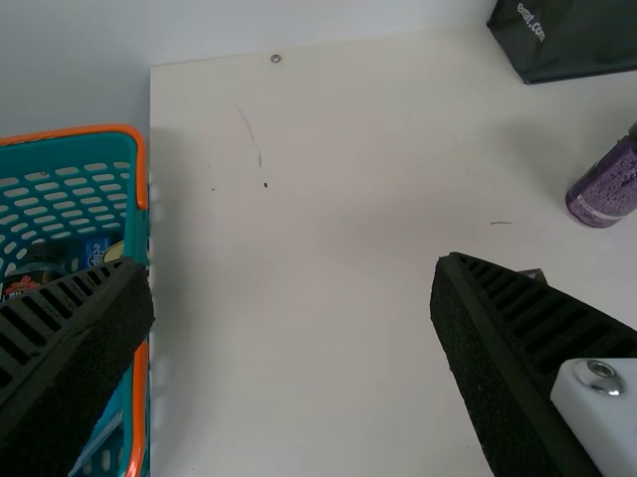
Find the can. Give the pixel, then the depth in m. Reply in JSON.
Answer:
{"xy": [605, 188], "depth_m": 0.365}

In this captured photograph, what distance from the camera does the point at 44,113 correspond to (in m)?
0.548

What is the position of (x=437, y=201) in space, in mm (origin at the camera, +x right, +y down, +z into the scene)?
(129, -34, 421)

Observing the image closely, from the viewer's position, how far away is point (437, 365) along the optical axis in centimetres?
34.3

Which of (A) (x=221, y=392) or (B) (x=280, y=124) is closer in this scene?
(A) (x=221, y=392)

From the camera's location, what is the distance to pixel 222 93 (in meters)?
0.495

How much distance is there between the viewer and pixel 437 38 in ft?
1.772

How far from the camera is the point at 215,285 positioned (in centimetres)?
37.8

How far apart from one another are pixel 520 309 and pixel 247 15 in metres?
0.506

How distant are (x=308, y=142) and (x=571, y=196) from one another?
29.3cm

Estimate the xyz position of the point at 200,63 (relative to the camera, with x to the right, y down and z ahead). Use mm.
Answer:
(-159, -228, 520)

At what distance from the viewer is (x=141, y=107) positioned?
570 mm

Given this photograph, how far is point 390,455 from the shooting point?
311 mm

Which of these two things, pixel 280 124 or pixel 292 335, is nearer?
pixel 292 335

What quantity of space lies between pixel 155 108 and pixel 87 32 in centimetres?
11.6

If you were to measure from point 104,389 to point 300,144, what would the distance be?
394mm

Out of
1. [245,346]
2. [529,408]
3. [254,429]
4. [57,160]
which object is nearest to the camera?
[529,408]

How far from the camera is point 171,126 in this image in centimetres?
47.1
